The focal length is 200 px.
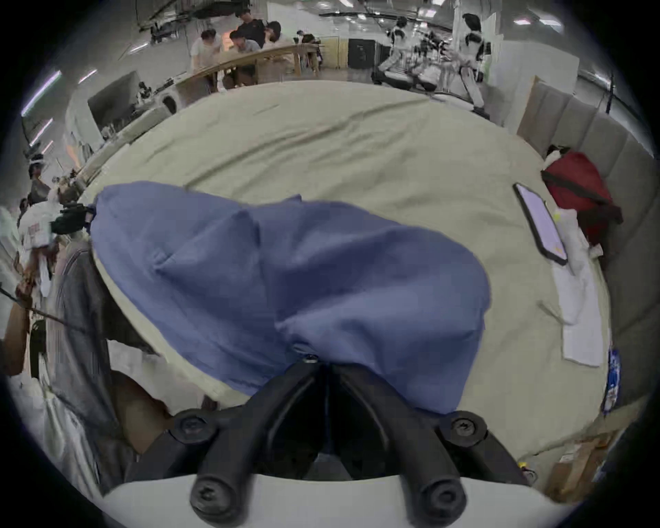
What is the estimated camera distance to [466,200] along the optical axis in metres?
0.195

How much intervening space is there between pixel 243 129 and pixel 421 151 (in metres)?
0.332

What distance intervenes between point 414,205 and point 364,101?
0.436 m

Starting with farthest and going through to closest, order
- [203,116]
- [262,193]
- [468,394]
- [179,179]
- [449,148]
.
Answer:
[203,116] → [449,148] → [179,179] → [262,193] → [468,394]

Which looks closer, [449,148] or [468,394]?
[468,394]

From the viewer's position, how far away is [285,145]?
250 mm

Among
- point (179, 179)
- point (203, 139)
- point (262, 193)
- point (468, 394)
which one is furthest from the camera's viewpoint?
point (203, 139)

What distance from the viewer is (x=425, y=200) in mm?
189

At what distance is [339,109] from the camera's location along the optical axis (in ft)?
1.142

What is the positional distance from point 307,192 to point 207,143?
291 millimetres

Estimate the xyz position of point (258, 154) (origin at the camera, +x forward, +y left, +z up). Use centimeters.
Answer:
(23.9, 10.2, 15.7)

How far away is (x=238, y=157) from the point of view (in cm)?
24.0

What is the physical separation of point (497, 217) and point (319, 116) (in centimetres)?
36.1

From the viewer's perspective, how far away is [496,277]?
0.464 ft

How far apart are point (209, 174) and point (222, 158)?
0.042 meters

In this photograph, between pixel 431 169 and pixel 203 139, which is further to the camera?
pixel 203 139

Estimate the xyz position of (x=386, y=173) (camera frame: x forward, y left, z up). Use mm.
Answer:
(212, -68, 109)

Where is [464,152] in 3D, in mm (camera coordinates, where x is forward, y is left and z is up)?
(269, -254, 211)

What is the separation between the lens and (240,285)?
127mm

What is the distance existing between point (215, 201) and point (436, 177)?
0.268 metres

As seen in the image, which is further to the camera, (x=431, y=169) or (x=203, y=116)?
(x=203, y=116)

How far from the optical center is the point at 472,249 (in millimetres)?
157

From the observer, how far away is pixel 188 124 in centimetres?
42.1
